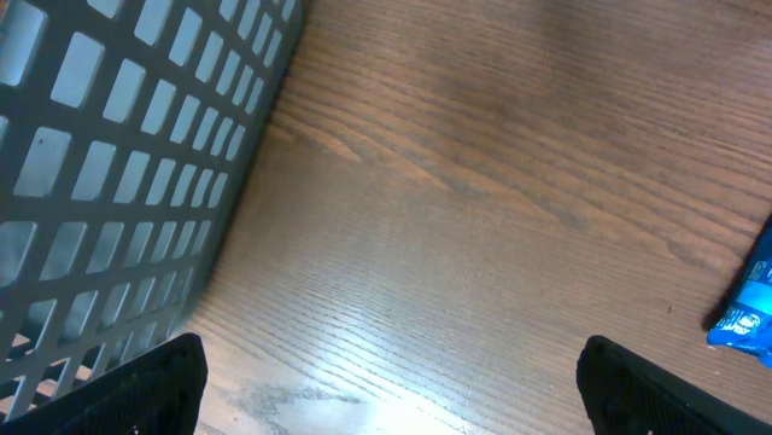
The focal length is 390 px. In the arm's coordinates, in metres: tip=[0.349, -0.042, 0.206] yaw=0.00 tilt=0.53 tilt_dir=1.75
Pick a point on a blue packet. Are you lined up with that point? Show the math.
Blue packet: pixel (741, 331)
Spot straight below the gripper: (414, 278)
Offset right in the image ~ 0.225 m
Offset up in the image ~ -0.030 m
Image right, in the arm's axes = (cos(yaw), sin(yaw)) = (cos(0.00), sin(0.00)) = (1.000, 0.000)
Image up, in the arm's axes = (-sin(yaw), cos(yaw)) = (0.000, 1.000)
Move = offset right * image right + offset up * image up = 0.225 * (1.000, 0.000) + (-0.030) * (0.000, 1.000) = (0.225, -0.030) m
Goal = tip + move = (0.349, -0.042) + (0.225, -0.030) = (0.574, -0.072) m
Length of the move = sqrt(0.225**2 + (-0.030)**2) = 0.227 m
Lined up (within 0.02 m)? 0.227 >= 0.02, so no
